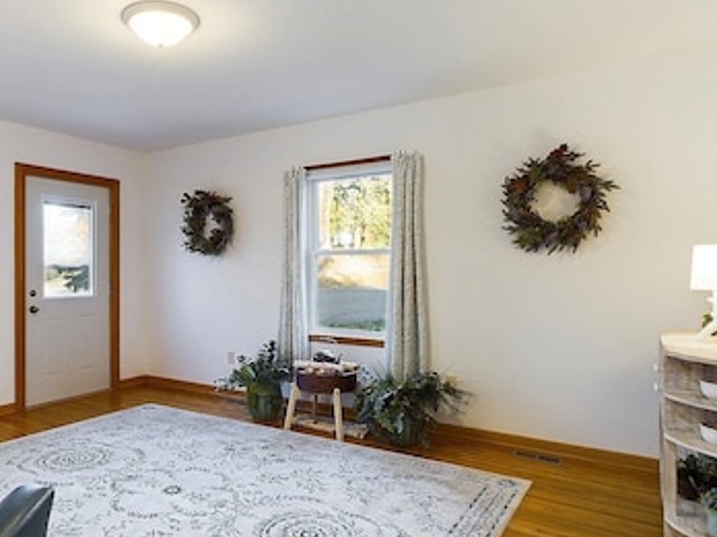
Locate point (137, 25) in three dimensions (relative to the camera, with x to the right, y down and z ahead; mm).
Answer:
(-1019, -1117, 2470)

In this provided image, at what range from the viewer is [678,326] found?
146 inches

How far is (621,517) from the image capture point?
305 centimetres

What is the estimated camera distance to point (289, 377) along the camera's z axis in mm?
4594

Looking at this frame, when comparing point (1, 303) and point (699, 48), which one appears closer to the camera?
point (699, 48)

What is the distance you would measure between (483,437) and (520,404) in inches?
13.3

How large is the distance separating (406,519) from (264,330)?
2491 mm

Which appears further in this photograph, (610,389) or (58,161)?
(58,161)

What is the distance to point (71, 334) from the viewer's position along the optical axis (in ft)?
16.0

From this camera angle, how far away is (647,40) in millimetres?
3369

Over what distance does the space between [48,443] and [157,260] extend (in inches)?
92.4

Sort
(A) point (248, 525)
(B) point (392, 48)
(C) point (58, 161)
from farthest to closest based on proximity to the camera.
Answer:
(C) point (58, 161), (B) point (392, 48), (A) point (248, 525)

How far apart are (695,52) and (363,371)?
288 cm

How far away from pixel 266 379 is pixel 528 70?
2.81 metres

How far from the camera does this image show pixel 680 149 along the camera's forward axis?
3.65m

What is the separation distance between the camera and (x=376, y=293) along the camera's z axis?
182 inches

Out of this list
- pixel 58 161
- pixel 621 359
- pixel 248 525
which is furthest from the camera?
pixel 58 161

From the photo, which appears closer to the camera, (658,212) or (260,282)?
(658,212)

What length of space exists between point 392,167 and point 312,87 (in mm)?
907

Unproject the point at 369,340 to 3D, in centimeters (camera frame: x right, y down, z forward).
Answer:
(5, 55, 457)

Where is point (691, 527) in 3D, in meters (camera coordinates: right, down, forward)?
(1.24, 1.00, 2.55)

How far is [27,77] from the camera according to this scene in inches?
128

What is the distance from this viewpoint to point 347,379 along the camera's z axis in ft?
13.4
